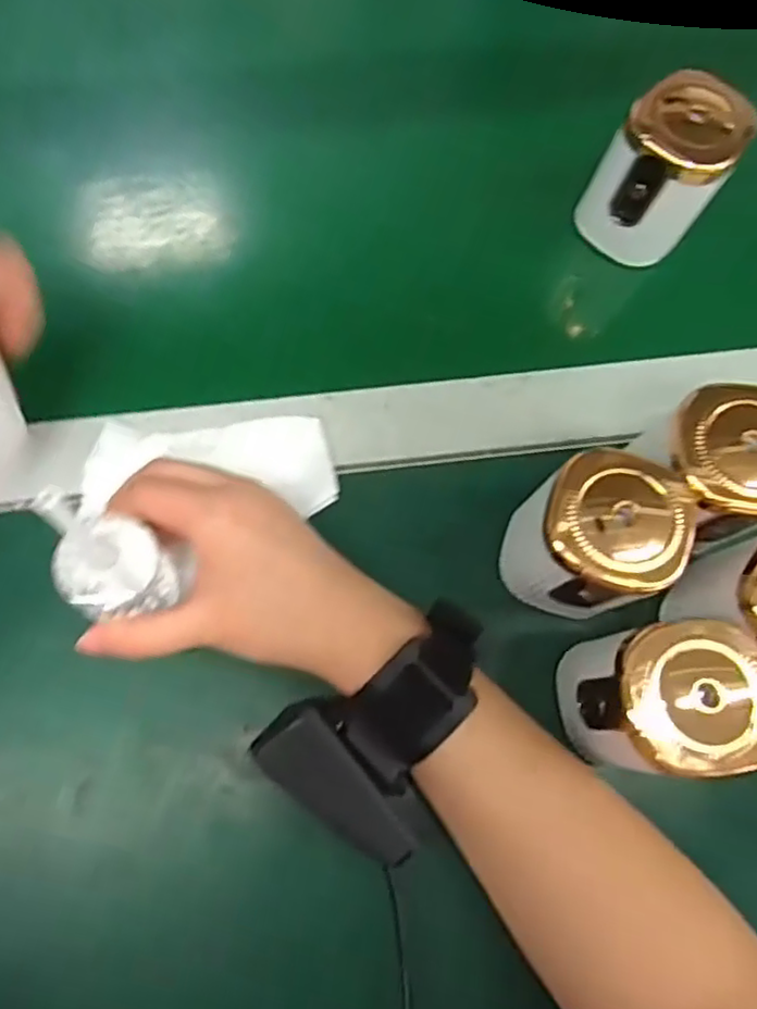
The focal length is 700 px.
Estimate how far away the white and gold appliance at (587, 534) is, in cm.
29.8
